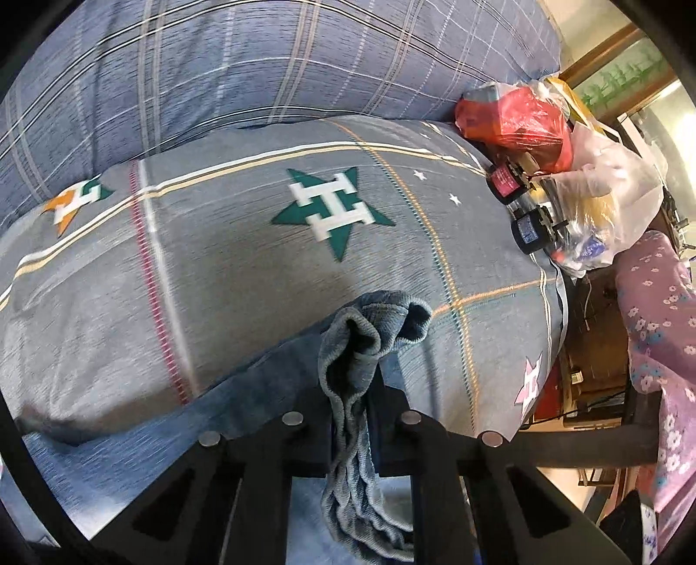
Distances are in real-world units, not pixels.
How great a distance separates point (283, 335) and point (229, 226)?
0.299 feet

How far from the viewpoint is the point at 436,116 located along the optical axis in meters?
0.409

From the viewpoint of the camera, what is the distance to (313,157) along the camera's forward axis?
235 millimetres

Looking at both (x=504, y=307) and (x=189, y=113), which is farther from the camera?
(x=504, y=307)

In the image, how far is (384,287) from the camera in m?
0.208

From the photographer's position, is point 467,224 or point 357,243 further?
point 467,224

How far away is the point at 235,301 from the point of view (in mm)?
166

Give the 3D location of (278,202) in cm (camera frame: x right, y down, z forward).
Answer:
(-5.5, -7.8, 20.2)

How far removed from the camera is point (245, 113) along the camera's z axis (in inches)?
8.99

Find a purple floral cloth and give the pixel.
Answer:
(661, 348)

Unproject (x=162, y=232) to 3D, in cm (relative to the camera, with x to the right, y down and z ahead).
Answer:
(-13.6, -4.9, 16.0)

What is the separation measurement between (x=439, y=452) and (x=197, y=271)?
173mm

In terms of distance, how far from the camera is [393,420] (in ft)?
0.257

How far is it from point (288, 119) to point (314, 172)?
11.8cm

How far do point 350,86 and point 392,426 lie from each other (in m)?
0.366

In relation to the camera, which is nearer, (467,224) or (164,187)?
(164,187)

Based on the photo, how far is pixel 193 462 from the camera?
0.179 feet

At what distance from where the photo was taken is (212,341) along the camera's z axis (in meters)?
0.153
